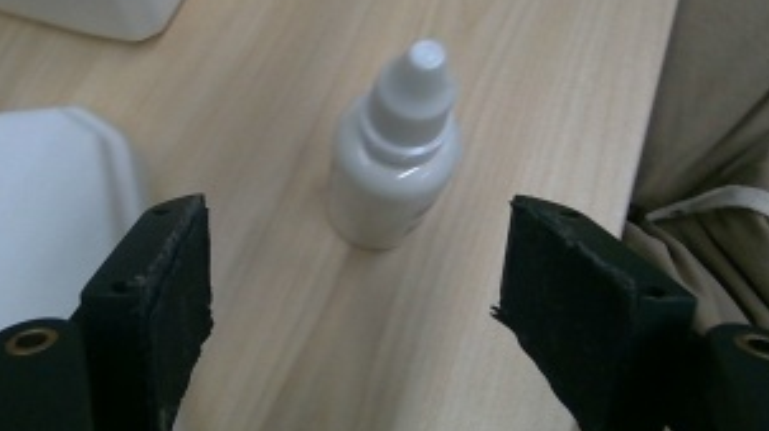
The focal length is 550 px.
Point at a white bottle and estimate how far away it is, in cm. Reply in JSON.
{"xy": [397, 150], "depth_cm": 11.8}
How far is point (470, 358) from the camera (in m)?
0.163
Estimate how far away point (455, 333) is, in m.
0.166
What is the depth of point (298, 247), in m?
0.174
